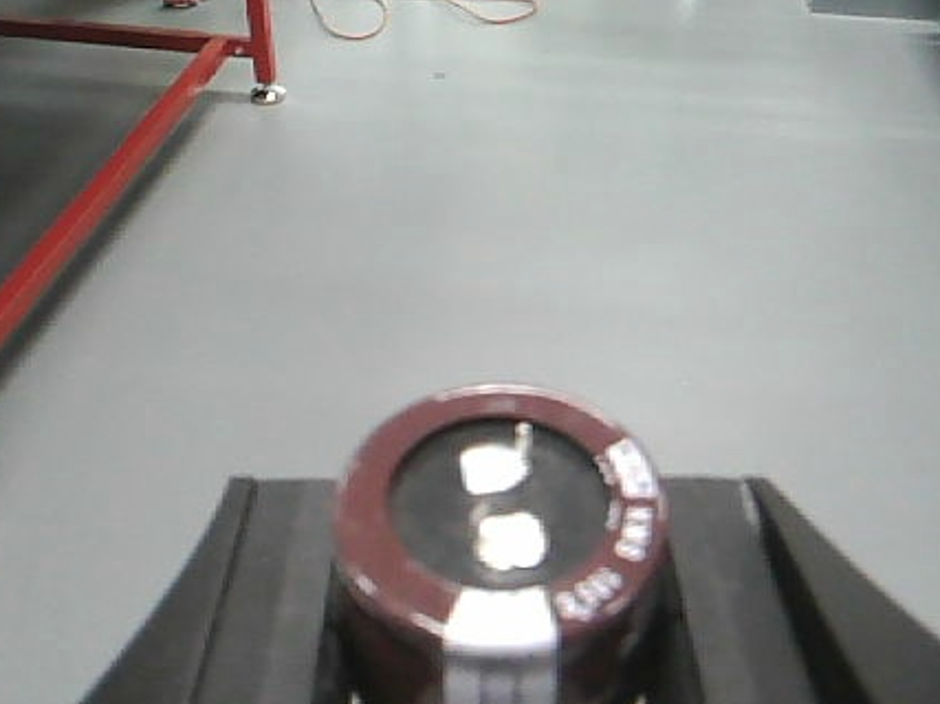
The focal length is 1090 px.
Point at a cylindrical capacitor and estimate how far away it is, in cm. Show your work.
Position in the image: (500, 511)
Edges: (346, 605), (652, 605)
Size in the image = 652 - 346 = 306 px
True size ~ 2.7 cm
Depth = focal length * true size / size in the image = 1090 * 2.7 / 306 = 9.6 cm
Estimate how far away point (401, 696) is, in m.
0.097
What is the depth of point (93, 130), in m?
2.363
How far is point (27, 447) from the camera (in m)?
1.602
